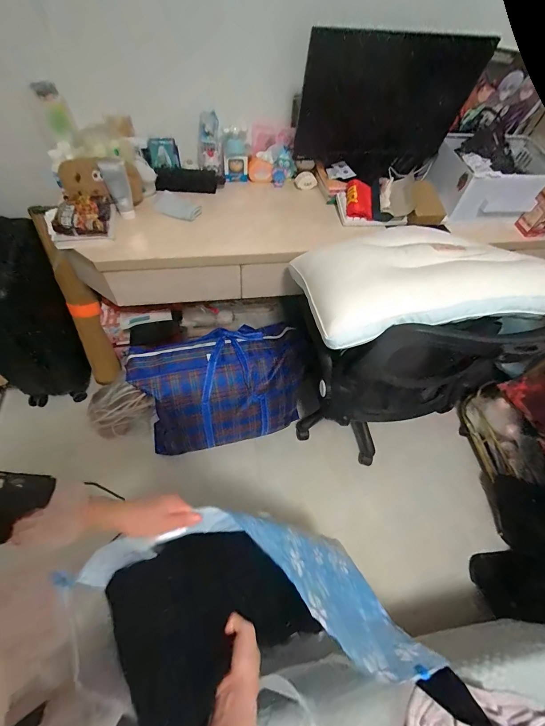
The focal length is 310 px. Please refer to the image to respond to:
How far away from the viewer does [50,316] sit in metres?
1.224

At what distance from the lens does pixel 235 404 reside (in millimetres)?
1093

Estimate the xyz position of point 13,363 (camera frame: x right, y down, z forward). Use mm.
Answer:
(-1027, 3, 1240)

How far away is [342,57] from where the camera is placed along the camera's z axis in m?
0.839

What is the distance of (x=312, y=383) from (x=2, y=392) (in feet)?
4.000

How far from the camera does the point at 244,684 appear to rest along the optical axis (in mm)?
410

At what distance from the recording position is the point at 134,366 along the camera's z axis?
40.13 inches

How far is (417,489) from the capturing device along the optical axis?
1478 millimetres

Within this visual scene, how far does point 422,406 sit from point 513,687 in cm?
65.1

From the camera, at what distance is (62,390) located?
1.362 metres

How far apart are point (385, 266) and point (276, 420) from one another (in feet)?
2.404

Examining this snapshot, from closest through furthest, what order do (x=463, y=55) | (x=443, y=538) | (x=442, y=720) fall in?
1. (x=442, y=720)
2. (x=463, y=55)
3. (x=443, y=538)

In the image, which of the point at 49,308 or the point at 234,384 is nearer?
the point at 234,384

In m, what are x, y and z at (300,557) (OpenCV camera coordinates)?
(0.049, 0.338, 0.544)

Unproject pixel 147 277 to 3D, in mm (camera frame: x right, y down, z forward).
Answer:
(-361, -247, 904)

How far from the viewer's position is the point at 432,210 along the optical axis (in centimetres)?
98.3

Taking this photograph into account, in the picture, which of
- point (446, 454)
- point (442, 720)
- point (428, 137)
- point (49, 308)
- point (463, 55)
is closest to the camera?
point (442, 720)

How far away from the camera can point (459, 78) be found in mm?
940

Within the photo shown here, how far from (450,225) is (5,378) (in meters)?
1.736

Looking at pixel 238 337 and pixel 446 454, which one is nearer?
pixel 238 337

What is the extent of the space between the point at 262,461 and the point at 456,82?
145.6 cm

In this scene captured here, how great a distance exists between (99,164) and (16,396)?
99.0cm

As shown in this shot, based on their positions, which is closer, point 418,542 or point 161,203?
point 161,203
